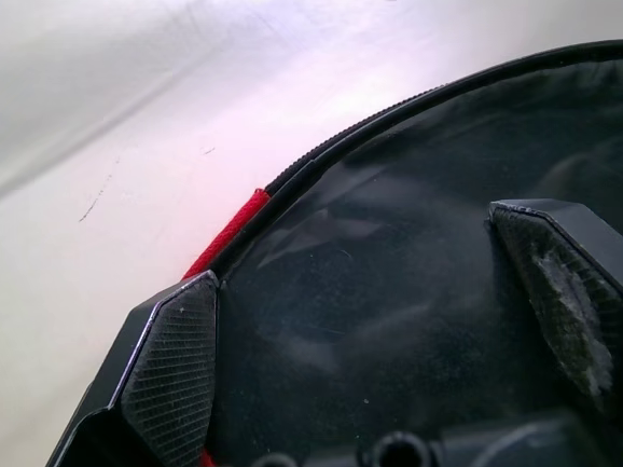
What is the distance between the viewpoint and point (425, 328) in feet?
0.304

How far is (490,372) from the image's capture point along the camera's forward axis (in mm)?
83

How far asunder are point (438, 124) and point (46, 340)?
0.118 metres

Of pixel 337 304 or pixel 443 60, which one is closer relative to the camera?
pixel 337 304

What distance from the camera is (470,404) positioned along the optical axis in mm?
82

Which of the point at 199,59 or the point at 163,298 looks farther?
the point at 199,59

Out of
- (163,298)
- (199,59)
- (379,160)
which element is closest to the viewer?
(163,298)

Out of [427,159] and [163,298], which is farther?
[427,159]

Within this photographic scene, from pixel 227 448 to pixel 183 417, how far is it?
0.055 feet

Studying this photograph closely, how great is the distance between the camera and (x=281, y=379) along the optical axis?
9.3cm

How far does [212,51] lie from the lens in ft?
0.501

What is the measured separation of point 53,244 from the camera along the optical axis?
4.79 inches

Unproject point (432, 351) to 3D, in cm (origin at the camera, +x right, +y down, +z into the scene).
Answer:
(2.5, 2.5, 8.9)

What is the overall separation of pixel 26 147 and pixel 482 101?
145mm

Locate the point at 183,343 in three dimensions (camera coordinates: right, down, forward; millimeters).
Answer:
(-25, 22, 83)

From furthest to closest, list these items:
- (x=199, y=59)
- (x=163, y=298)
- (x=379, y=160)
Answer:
(x=199, y=59), (x=379, y=160), (x=163, y=298)

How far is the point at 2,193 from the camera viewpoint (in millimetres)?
132

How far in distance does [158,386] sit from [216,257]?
0.041 meters

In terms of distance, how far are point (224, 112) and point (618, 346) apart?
121 mm

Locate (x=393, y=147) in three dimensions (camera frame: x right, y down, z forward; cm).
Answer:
(2.2, -2.3, 11.3)

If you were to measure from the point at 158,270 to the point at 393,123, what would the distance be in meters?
0.076

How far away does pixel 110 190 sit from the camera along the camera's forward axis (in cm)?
12.9

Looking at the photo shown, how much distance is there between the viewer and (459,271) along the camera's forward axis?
0.099 m
